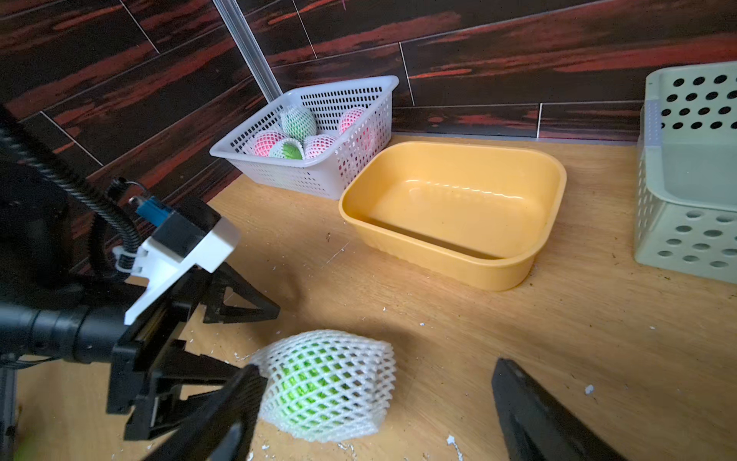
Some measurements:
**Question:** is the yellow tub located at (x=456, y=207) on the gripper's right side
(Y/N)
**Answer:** Y

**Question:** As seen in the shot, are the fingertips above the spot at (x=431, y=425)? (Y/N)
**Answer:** Y.

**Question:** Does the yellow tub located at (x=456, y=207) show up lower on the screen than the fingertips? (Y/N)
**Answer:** N.

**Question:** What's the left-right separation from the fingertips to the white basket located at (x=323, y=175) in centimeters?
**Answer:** The sideways correction needed to align the end effector with the white basket located at (x=323, y=175) is 7.9 centimeters to the left.

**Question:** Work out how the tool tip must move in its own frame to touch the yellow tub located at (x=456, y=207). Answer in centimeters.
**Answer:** The hand-frame displacement from the fingertips to the yellow tub located at (x=456, y=207) is 11.3 centimeters to the right, 4.6 centimeters down and 26.8 centimeters forward.

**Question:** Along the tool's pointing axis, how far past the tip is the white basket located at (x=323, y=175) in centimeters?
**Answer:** The white basket located at (x=323, y=175) lies ahead of the gripper tips, along the gripper axis, by 32.6 centimeters.

